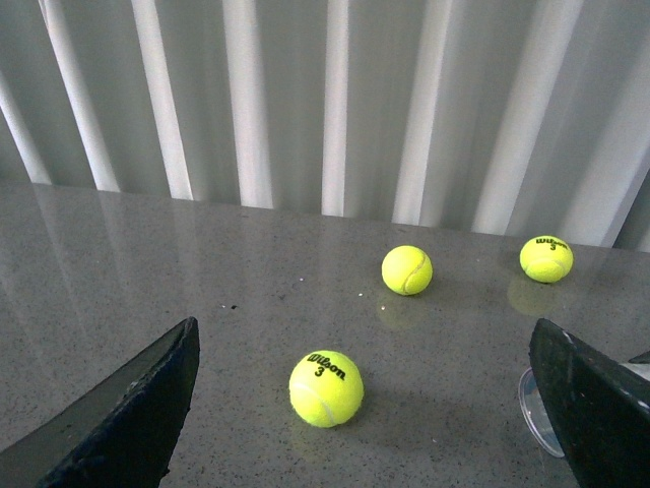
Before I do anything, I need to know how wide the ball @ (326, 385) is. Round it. 7 cm.
